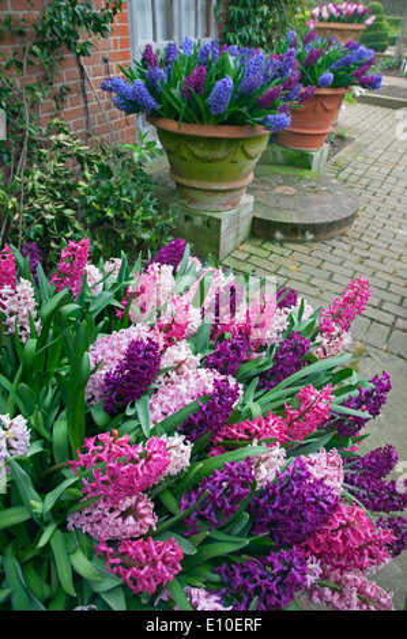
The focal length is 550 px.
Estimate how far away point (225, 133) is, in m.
1.966
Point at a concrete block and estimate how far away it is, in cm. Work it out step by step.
Location: (296, 157)
Endpoints: (262, 154), (327, 159)
Size in pixels = √((327 − 262)² + (159 − 154)²) = 65 px
Physical size ≈ 38.0 cm
Distance from the camera = focal length × physical size / size in pixels = 550 × 38.0 / 65 = 321.5 cm
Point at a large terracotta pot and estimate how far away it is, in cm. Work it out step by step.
Location: (211, 161)
Endpoints: (149, 120), (252, 176)
Size in pixels = √((252 − 149)² + (176 − 120)²) = 117 px
Physical size ≈ 45.4 cm
Distance from the camera = focal length × physical size / size in pixels = 550 × 45.4 / 117 = 213.4 cm
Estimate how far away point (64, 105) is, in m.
2.149
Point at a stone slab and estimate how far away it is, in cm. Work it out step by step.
Location: (300, 205)
Endpoints: (255, 200), (357, 212)
Size in pixels = √((357 − 255)² + (212 − 200)²) = 103 px
Physical size ≈ 49.5 cm
Distance from the camera = focal length × physical size / size in pixels = 550 × 49.5 / 103 = 264.3 cm
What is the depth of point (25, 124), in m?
1.920
